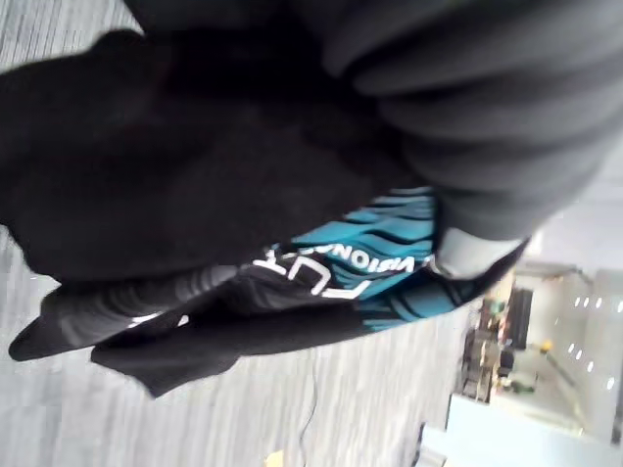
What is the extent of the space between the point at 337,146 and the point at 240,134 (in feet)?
0.084

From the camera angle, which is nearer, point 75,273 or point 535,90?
point 535,90

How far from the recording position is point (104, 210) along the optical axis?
0.271 feet

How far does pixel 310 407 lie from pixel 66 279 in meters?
1.469

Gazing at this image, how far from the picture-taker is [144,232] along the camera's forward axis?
8.2cm

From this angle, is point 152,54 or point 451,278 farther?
point 451,278

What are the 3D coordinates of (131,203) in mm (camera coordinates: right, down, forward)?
(-47, -8, 80)

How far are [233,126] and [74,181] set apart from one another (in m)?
0.048

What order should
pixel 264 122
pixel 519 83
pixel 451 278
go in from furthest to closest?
pixel 451 278
pixel 264 122
pixel 519 83

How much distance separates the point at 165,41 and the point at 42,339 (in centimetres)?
19.8

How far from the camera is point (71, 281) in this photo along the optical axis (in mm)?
100

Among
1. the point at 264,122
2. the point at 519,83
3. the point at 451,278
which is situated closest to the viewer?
the point at 519,83

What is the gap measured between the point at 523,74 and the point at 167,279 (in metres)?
0.094

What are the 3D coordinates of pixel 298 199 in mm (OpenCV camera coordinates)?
(-3, -9, 75)

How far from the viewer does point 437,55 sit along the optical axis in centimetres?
4.4

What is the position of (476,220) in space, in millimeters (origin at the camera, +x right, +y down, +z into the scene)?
(37, -3, 66)

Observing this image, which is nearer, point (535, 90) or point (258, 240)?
point (535, 90)

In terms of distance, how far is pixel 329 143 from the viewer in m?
0.066

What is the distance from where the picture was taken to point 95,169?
0.083m

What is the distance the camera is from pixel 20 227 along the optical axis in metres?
0.092

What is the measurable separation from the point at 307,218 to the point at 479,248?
4.5 cm

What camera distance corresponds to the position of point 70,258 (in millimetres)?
91

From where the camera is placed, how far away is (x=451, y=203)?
0.064 m
